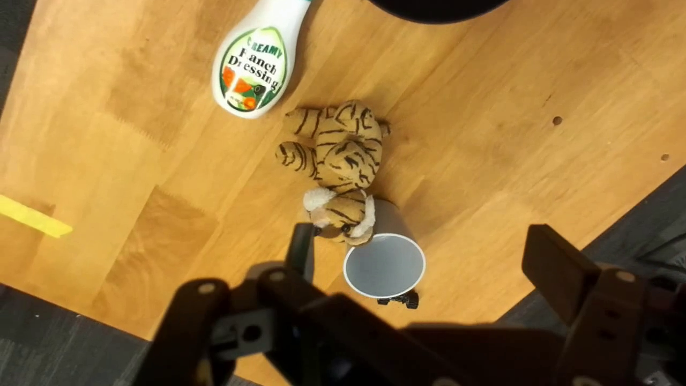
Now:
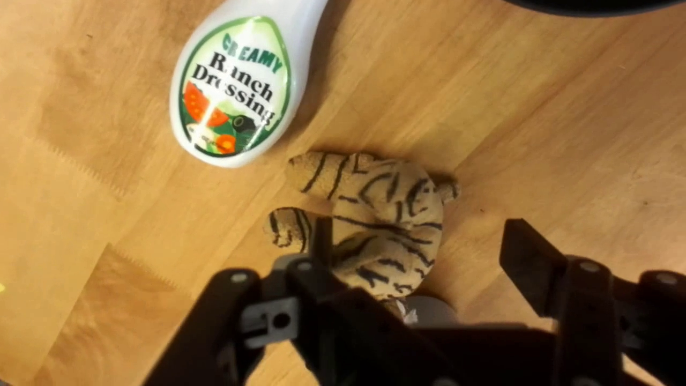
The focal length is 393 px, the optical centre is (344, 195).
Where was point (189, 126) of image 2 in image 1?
[226, 93]
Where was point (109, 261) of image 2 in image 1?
[156, 198]
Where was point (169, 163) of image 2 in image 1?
[201, 122]
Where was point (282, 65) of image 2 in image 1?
[282, 54]
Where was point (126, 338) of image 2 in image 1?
[168, 258]
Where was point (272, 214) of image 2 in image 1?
[280, 145]
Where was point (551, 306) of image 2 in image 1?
on the gripper
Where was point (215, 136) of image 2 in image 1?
[243, 98]
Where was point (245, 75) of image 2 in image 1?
[261, 60]
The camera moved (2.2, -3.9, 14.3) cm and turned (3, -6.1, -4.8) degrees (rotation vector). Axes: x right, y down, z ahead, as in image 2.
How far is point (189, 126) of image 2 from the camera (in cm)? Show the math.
Same point in image 1: (226, 93)
Lens distortion: small
Corrected for the turn = (226, 93) rotated by (-3, 6.1, 4.8) degrees = (279, 109)
Parallax in x = 279 - 189 = 90 px
Pixels from centre = 279 - 344 = -65 px
Depth = (focal length × move right - pixels from centre × move ahead) / parallax = (393 × 2.2 - (-65) × 14.3) / 90 = (864.6 - (-929.5)) / 90 = 1794.1 / 90 = 19.9 cm
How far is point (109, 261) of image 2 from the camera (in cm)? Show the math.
Same point in image 1: (156, 198)
Lens distortion: small
Corrected for the turn = (156, 198) rotated by (-3, 6.1, 4.8) degrees = (204, 205)
Parallax in x = 204 - 109 = 95 px
Pixels from centre = 204 - 344 = -140 px
Depth = (focal length × move right - pixels from centre × move ahead) / parallax = (393 × 2.2 - (-140) × 14.3) / 95 = (864.6 - (-2002)) / 95 = 2866.6 / 95 = 30.2 cm
